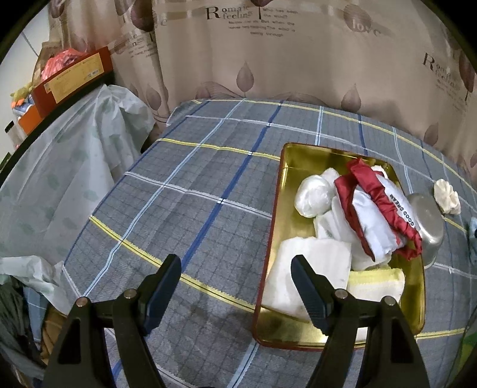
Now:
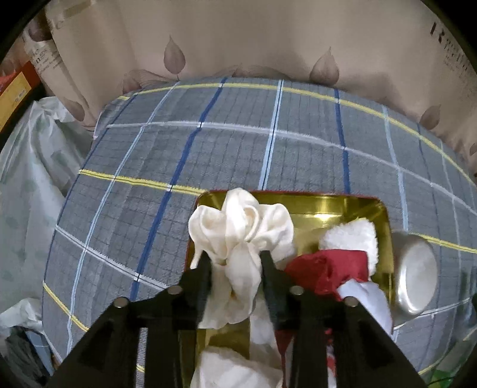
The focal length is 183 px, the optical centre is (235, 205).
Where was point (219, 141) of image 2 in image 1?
[284, 134]
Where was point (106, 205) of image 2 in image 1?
[192, 159]
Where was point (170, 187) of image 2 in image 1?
[251, 153]
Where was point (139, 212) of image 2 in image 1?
[226, 164]
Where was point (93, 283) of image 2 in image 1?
[167, 209]
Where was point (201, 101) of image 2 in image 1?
[267, 111]
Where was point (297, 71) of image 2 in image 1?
[332, 100]
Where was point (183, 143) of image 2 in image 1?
[258, 131]
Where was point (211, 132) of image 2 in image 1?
[278, 128]
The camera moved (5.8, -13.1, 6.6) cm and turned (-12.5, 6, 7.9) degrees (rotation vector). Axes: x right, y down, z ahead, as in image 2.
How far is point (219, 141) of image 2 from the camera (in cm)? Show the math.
Match in image 1: (284, 134)
Lens distortion: too large to triangulate
Estimated depth ≈ 23.0 cm
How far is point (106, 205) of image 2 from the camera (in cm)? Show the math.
Match in image 1: (192, 159)
Lens distortion: too large to triangulate
Estimated depth ≈ 20.8 cm
